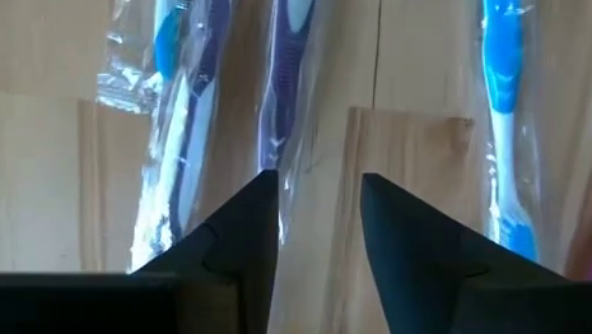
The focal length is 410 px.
1. What is the current distance between the fingertips and the purple-handled toothbrush at pixel [292, 59]? Tell me briefly.
roughly 0.049 m
